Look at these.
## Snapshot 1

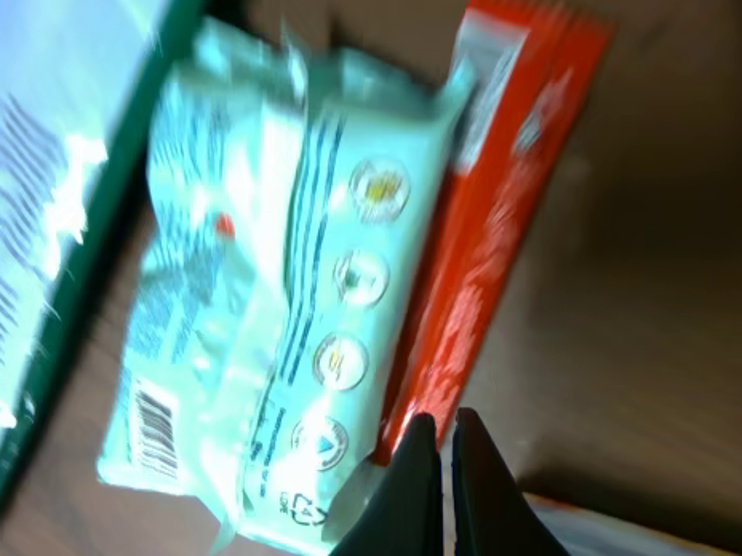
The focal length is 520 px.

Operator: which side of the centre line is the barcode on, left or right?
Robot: left
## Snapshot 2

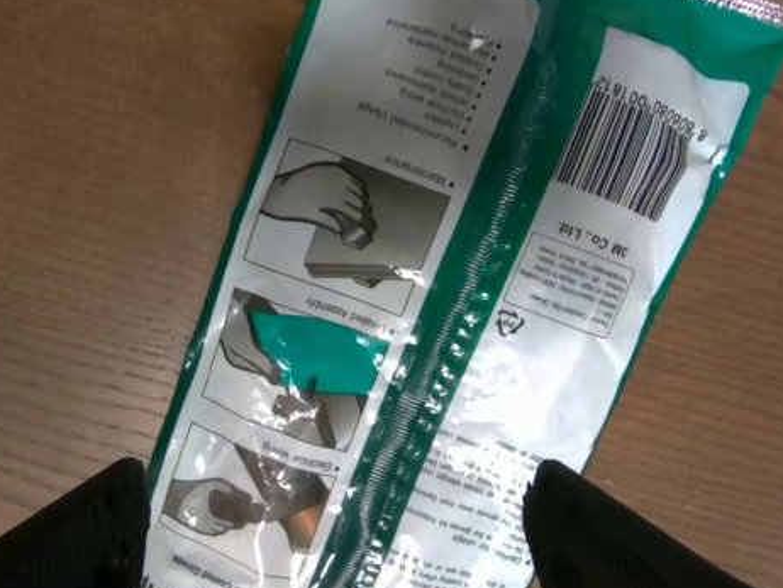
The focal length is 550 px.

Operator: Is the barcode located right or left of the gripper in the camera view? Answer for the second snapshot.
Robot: right
